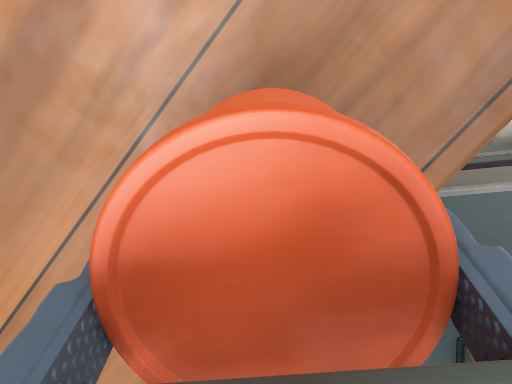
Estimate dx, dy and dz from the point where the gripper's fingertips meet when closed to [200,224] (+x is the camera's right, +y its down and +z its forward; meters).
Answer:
(-0.020, -0.011, -0.047)

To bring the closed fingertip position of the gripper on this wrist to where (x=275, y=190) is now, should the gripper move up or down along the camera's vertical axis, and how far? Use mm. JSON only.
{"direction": "up", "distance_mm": 19}

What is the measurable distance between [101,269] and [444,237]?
0.085m

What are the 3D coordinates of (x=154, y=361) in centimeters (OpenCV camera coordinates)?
(-2.8, 4.7, 13.1)

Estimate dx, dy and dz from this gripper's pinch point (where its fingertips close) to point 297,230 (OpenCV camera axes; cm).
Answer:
(0.4, -1.0, -4.7)

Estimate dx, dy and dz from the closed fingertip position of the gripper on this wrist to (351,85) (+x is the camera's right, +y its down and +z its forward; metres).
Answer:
(0.046, -0.077, 0.095)

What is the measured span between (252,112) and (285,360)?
0.070 meters

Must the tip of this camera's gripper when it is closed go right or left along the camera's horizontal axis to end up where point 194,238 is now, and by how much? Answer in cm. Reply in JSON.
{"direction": "left", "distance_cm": 2.2}

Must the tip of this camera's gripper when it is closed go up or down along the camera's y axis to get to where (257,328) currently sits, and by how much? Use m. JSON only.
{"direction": "down", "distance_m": 0.018}

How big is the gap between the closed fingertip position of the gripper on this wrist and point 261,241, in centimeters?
4.7

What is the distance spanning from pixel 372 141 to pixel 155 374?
0.086 meters

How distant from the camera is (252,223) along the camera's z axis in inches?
4.53

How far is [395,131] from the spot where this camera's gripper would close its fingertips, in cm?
13.7

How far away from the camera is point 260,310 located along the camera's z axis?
0.408 ft

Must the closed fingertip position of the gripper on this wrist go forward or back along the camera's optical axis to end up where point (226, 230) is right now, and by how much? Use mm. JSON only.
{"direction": "back", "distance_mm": 47}

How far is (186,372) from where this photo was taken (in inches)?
5.23

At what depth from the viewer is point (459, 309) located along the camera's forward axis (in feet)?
0.405

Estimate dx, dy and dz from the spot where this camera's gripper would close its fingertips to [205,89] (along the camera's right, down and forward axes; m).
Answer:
(-0.034, -0.076, 0.098)

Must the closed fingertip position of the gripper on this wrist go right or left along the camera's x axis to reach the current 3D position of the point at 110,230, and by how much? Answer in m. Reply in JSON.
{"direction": "left", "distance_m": 0.042}

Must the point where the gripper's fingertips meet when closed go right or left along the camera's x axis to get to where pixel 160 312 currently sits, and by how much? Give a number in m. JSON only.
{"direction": "left", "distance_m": 0.032}
